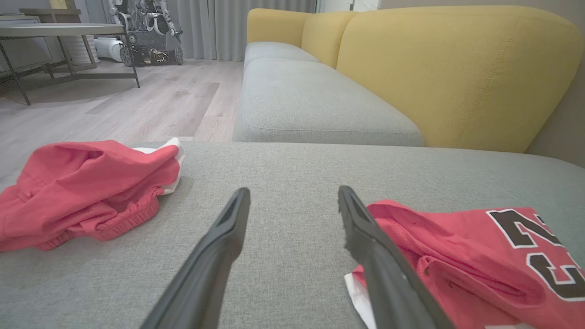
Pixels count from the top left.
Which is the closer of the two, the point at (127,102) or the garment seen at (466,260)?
The garment seen at (466,260).
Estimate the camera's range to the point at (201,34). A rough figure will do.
314 centimetres.
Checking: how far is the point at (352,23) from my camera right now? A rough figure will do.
130 centimetres.
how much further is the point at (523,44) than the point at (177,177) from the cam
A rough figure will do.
22 centimetres.
